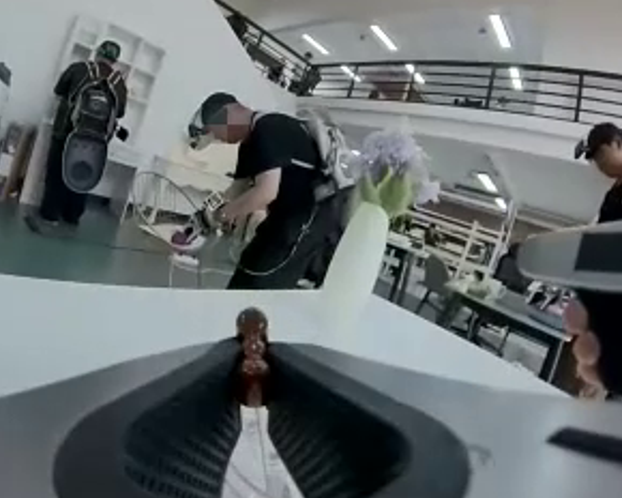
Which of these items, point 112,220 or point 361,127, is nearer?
point 112,220

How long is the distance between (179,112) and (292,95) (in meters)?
4.045

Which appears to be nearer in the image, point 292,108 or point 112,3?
point 112,3

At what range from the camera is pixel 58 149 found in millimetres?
2091

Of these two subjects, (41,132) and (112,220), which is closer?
(41,132)

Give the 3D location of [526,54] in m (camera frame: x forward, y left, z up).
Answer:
(6.231, -5.264, 4.205)

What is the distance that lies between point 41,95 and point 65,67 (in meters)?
0.378

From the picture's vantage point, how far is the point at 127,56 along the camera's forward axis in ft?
8.857

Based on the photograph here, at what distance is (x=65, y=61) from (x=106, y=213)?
1707mm

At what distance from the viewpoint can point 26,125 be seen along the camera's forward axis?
208.7 cm

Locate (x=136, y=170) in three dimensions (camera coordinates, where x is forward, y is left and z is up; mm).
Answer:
(3113, 1893, 810)

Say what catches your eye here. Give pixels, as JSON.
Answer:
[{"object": "spoon", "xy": [249, 331]}]

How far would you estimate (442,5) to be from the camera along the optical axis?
516.9cm

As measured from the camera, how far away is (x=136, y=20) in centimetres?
261.4

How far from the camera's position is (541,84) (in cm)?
451.6

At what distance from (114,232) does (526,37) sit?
334.04 inches

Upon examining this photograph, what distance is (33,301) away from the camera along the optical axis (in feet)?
0.905

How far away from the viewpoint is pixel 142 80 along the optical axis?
9.559 ft
